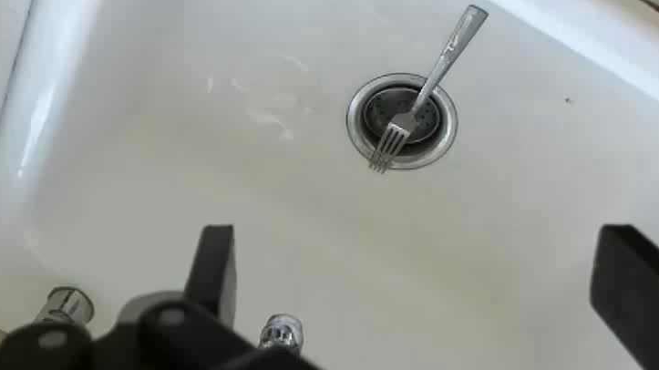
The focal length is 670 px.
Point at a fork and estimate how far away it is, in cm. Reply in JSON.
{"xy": [401, 123], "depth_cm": 69.2}
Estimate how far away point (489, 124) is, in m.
0.668
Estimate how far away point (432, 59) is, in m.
0.644
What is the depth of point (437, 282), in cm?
77.4
